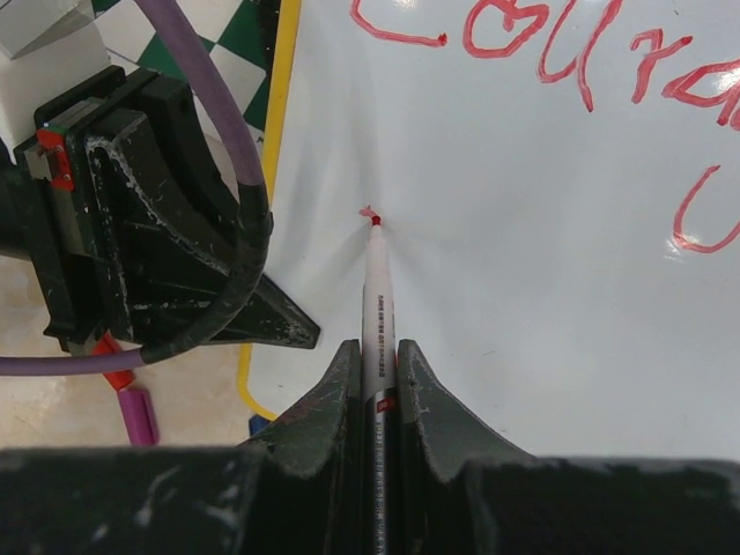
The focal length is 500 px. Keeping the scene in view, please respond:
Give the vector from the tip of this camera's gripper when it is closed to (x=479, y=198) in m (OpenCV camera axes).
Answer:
(0.035, -0.050, 0.029)

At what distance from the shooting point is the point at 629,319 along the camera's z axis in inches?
7.74

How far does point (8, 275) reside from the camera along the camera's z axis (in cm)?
30.4

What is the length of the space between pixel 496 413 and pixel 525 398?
1.8 centimetres

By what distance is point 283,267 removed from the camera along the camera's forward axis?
215 millimetres

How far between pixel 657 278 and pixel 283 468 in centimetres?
18.8

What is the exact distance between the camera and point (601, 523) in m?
0.030

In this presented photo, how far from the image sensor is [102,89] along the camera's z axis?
18.3 cm

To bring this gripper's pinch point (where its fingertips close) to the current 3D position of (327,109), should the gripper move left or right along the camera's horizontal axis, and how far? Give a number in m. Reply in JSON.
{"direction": "left", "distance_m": 0.019}

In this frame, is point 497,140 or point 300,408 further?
point 497,140

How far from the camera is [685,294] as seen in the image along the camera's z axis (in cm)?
18.5

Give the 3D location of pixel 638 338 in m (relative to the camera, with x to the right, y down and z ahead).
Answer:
(0.113, 0.025, 0.202)

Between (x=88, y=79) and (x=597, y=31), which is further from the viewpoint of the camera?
(x=88, y=79)

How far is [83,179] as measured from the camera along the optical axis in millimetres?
164

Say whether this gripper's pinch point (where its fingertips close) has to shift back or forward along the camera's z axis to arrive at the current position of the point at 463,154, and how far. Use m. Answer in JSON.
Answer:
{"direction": "forward", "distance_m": 0.020}

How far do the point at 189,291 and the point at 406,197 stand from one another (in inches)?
3.89

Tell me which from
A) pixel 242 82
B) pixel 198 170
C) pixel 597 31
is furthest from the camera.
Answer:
pixel 242 82

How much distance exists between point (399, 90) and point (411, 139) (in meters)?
0.016

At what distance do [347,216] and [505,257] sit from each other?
0.207 feet

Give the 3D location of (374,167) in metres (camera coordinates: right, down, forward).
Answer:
(0.002, -0.039, 0.178)

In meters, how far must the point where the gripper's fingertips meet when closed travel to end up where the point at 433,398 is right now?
0.056

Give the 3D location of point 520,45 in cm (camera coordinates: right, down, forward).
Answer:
(4.5, -6.9, 14.5)

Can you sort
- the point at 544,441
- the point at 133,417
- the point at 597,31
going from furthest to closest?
1. the point at 133,417
2. the point at 544,441
3. the point at 597,31

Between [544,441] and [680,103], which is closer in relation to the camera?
[680,103]

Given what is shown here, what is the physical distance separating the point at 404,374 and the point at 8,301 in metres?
0.294

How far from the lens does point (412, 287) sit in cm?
20.8

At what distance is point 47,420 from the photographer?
11.68 inches
